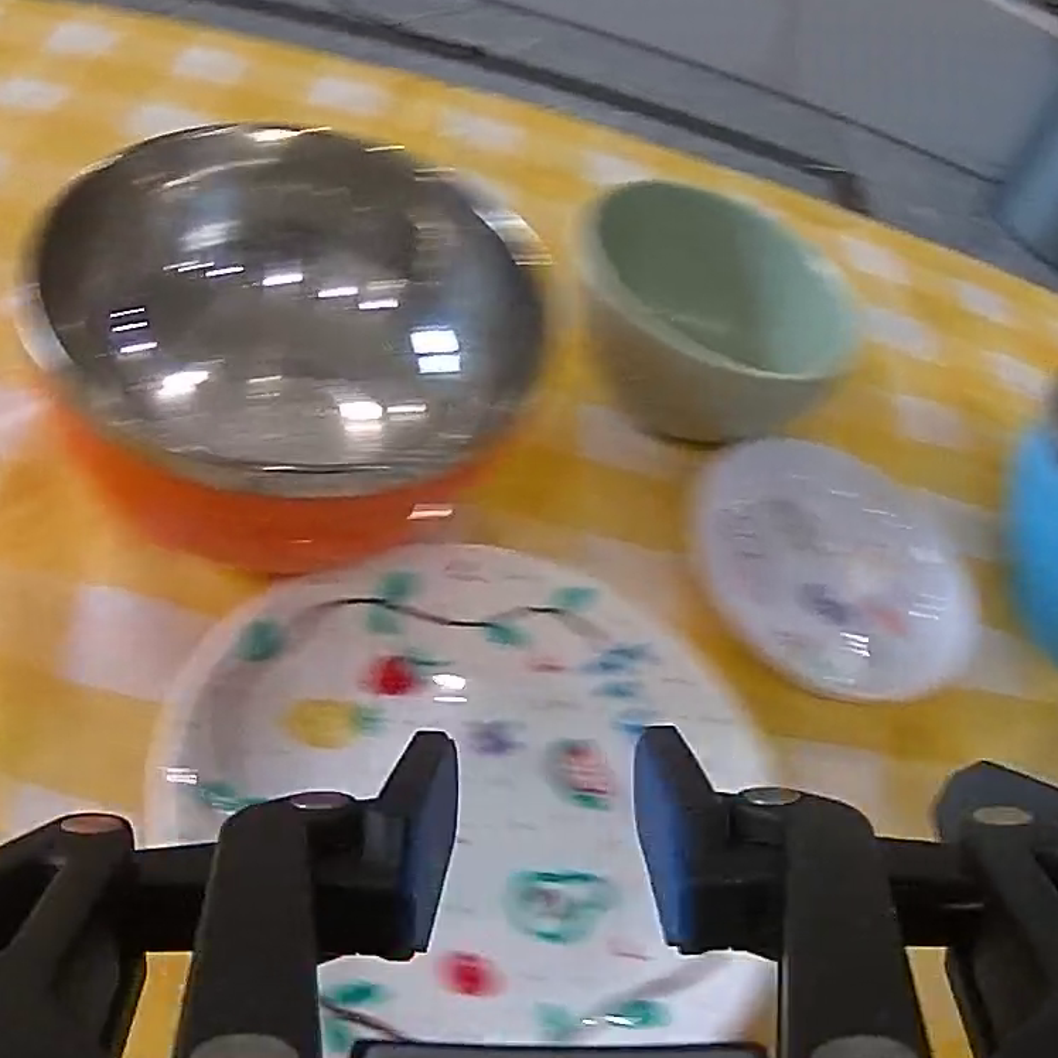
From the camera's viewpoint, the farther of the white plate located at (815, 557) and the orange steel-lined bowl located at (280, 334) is the white plate.
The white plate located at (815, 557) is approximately 10.0 centimetres in width.
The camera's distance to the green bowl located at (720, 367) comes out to 29.7 centimetres.
